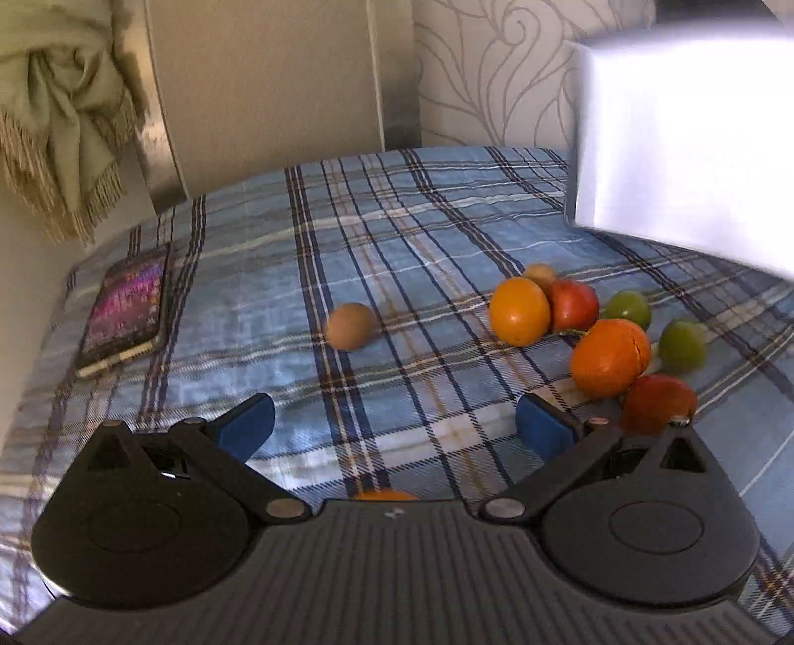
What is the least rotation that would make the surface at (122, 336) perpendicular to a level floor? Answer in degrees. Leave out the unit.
89

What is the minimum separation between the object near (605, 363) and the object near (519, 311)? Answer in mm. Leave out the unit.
23

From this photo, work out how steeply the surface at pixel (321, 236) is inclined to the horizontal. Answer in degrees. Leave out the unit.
0

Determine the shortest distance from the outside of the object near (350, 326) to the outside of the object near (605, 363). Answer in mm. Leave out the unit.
96

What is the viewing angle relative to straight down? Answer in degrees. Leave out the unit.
49

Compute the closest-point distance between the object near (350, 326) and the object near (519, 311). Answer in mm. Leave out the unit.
57

